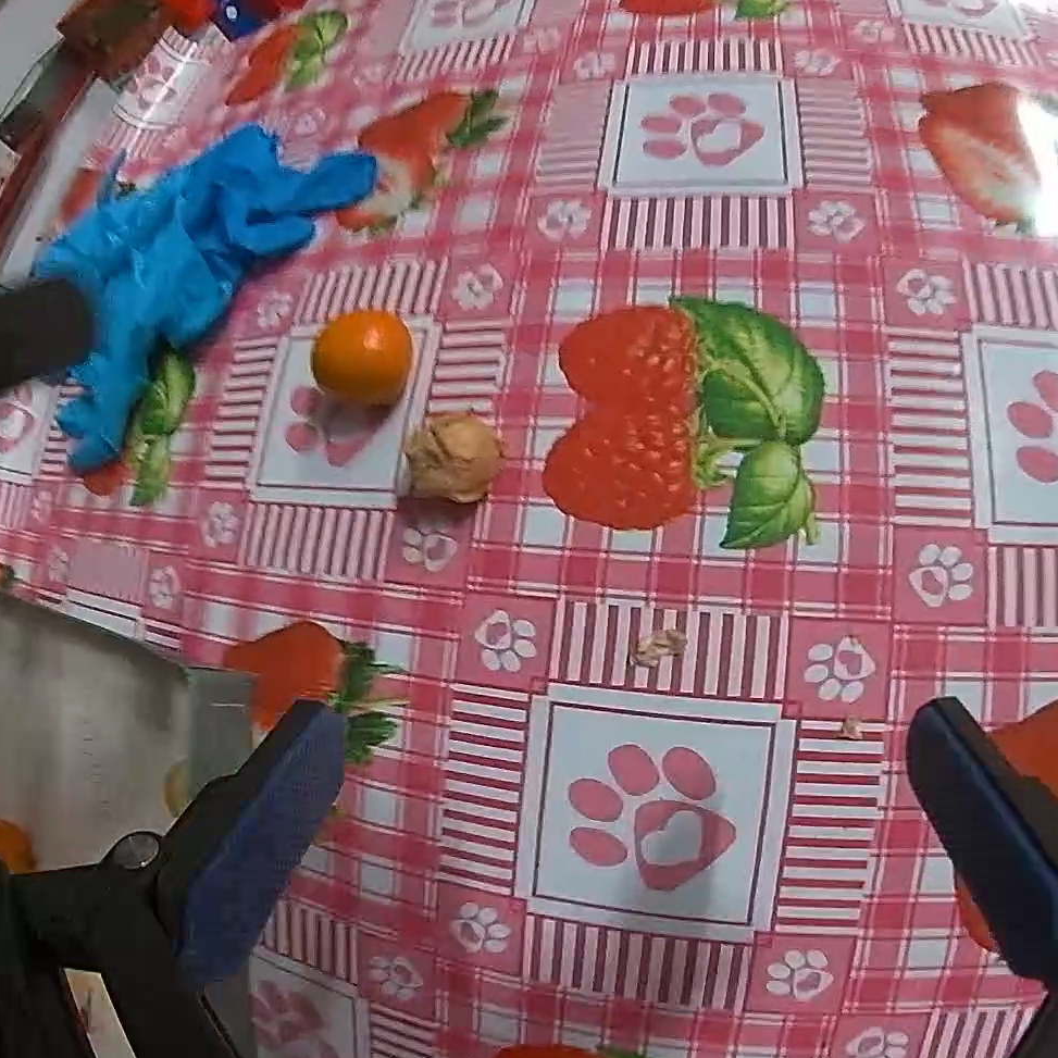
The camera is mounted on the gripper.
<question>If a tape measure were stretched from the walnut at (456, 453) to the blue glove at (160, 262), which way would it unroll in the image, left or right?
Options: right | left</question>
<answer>left</answer>
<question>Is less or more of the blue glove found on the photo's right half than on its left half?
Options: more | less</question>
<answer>less</answer>
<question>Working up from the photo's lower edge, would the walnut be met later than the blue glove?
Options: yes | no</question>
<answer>no</answer>
